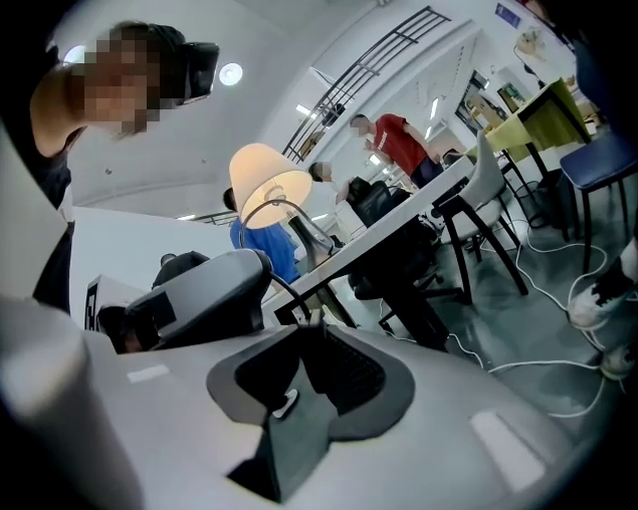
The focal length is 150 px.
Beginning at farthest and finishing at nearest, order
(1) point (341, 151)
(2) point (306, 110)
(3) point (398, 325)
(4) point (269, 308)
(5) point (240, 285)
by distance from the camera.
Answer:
(2) point (306, 110) > (1) point (341, 151) > (3) point (398, 325) > (4) point (269, 308) > (5) point (240, 285)

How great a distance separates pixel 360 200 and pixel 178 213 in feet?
23.381

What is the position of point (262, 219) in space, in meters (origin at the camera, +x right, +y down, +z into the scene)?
(-0.165, -0.104, 0.422)

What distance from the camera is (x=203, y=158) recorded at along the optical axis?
3.645 meters

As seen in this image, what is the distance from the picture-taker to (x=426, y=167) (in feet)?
3.454

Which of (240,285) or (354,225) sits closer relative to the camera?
(240,285)

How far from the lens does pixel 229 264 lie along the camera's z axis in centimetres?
8.0

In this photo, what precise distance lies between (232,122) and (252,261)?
5.503m

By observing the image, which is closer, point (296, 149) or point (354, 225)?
point (354, 225)

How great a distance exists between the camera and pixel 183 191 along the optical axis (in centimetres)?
414.1

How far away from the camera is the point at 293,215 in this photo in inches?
14.29

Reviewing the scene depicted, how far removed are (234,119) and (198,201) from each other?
11.311 feet

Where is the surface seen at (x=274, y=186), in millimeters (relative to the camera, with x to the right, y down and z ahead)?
(-110, -172, 350)

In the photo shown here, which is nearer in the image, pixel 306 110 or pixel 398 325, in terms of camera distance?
pixel 398 325

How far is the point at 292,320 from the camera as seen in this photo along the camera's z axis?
43.9 centimetres

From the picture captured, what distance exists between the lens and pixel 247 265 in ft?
0.279

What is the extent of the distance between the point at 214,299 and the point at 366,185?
4.248 ft

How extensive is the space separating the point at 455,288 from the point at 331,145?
3.223 meters

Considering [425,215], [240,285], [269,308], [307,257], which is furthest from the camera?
[425,215]

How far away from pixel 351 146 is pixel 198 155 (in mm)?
4593

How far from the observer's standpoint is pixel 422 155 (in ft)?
3.375

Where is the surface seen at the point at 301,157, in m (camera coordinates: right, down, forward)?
(-0.416, -2.414, 3.334)

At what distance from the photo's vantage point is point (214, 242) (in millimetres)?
1948
